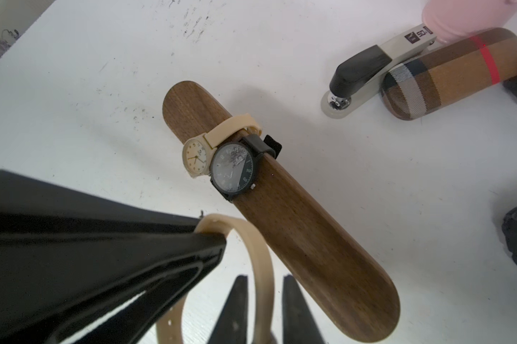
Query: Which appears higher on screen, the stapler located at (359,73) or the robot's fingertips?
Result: the stapler located at (359,73)
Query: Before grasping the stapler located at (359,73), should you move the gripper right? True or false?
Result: true
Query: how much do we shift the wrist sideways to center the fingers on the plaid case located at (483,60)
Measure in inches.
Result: right: 9.4in
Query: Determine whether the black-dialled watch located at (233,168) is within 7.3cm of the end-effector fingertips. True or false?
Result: false
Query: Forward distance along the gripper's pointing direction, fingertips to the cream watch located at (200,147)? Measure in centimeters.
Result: 12.2cm
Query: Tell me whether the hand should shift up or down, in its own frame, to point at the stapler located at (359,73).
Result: up
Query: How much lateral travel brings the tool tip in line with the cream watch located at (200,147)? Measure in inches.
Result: left: 2.1in
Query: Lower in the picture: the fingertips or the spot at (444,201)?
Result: the fingertips
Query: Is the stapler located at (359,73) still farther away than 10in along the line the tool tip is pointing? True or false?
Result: false
